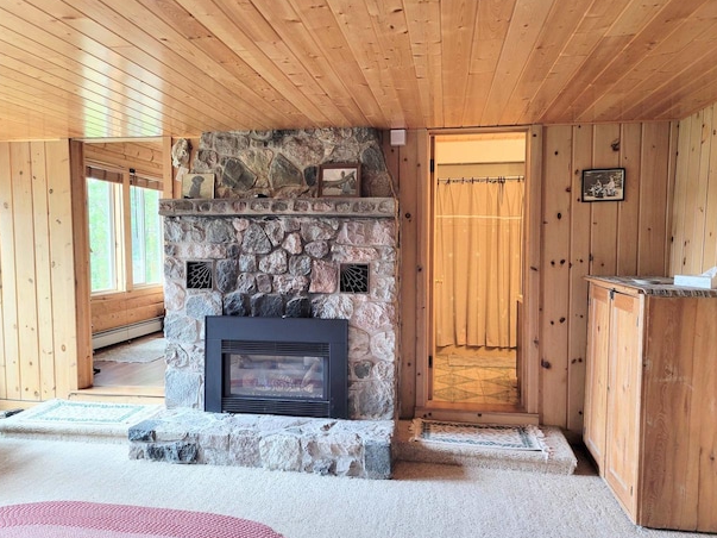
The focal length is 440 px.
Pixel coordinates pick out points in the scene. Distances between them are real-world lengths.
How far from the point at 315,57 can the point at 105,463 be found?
8.90ft

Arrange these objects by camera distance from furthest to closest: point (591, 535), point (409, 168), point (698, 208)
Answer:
point (409, 168) > point (698, 208) > point (591, 535)

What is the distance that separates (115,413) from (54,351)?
84 centimetres

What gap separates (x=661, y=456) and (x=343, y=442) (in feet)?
5.41

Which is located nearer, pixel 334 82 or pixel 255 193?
pixel 334 82

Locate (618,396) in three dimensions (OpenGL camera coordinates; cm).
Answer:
(141, -69, -233)

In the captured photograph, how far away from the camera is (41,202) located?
357cm

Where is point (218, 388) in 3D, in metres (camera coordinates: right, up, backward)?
(-0.97, -0.83, -3.07)

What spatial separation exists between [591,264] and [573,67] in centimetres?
143

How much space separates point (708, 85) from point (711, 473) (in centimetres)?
189

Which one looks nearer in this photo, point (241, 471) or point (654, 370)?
point (654, 370)

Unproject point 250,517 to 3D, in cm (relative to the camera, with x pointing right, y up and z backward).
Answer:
(-54, -125, -221)

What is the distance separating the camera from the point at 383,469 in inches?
101

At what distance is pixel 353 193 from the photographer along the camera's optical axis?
296 centimetres

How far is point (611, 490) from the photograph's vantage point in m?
2.39

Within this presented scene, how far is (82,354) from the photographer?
3.62 m

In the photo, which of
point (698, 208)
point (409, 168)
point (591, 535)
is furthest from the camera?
point (409, 168)

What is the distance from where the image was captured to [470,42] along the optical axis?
1738 millimetres

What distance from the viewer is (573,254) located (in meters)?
2.95

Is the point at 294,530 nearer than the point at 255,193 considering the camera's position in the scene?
Yes

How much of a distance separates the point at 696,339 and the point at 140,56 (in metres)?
2.84

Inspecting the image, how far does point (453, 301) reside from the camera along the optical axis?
16.2 feet

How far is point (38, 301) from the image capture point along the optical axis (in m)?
3.61
